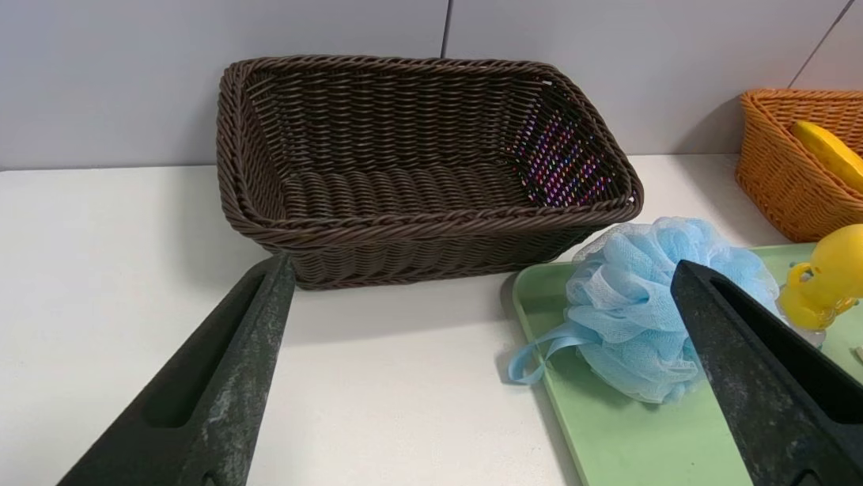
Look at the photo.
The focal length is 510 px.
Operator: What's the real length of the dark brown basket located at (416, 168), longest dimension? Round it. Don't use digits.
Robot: twenty-nine centimetres
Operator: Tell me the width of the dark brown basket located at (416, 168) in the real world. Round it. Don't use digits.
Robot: nineteen centimetres
